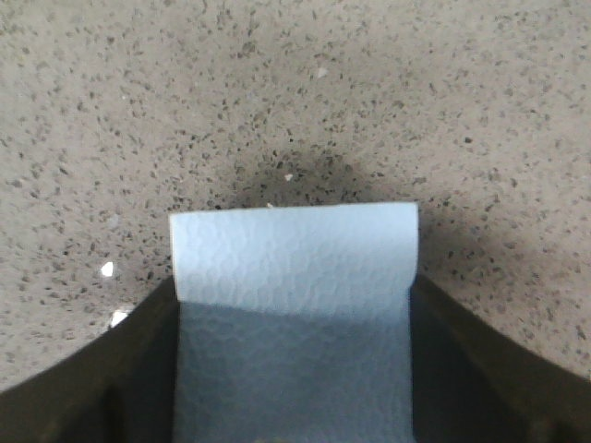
(1) Using depth, how far is the surface at column 462, row 193 from the surface at column 257, row 194? No need to be exact. Spell it out.
Solution: Eight centimetres.
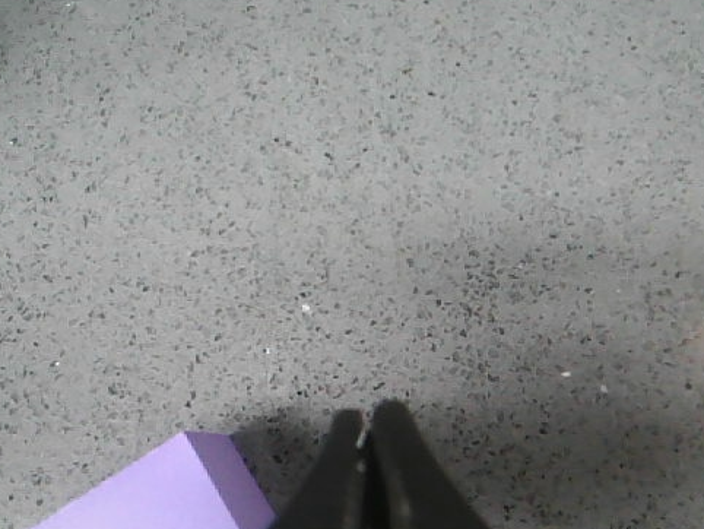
(2) Using depth, how far is the surface at column 466, row 192 from the surface at column 308, row 380? No need to be exact. Spell it out.
Solution: Ten centimetres.
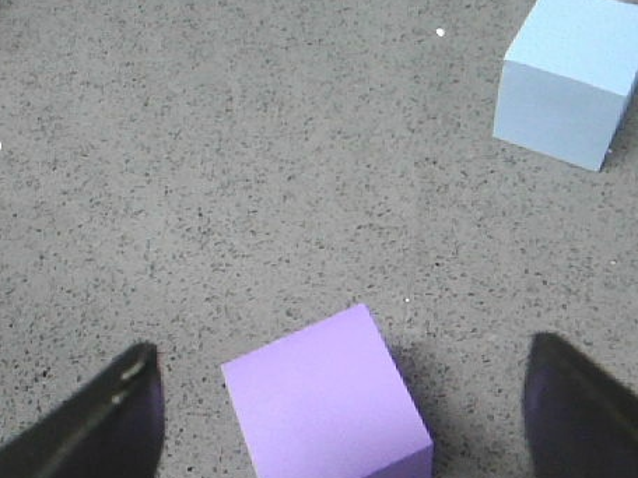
(3) Using depth, how far is the surface at column 266, row 221 from the surface at column 585, row 62? No need to be exact. Spell it out.
Solution: Eighteen centimetres.
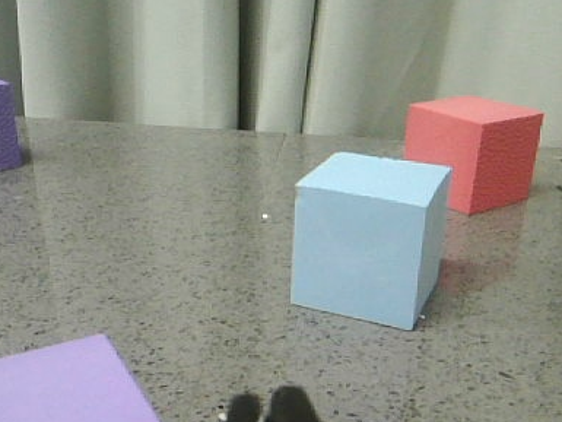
(4) Using depth, how far is the surface at column 165, row 297 from the surface at column 297, row 216? No need to be exact. Spell it out.
Solution: Eight centimetres.
